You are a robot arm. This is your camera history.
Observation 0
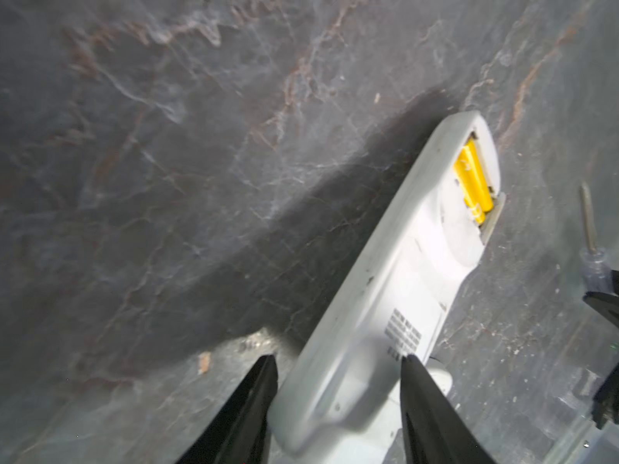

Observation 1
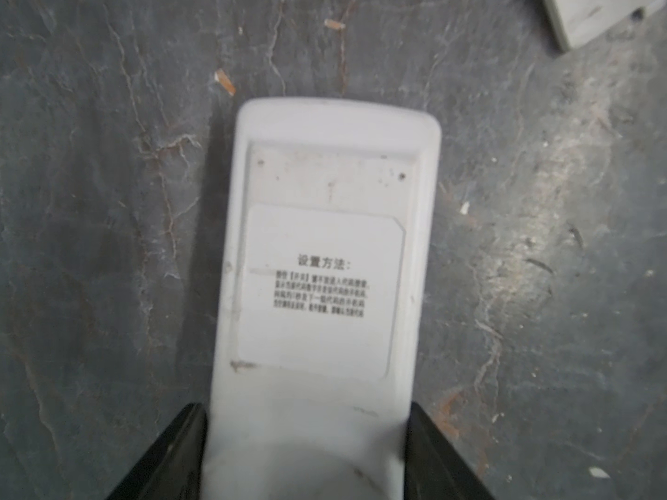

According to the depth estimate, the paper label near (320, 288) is 8 centimeters from the camera.
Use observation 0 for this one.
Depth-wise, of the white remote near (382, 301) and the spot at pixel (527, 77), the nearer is the white remote near (382, 301).
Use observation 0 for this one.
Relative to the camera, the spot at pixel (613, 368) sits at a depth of 33 centimeters.
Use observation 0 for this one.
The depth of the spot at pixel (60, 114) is 8 centimeters.
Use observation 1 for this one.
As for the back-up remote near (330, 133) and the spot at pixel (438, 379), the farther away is the spot at pixel (438, 379).
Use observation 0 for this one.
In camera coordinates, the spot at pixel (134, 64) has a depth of 8 centimeters.
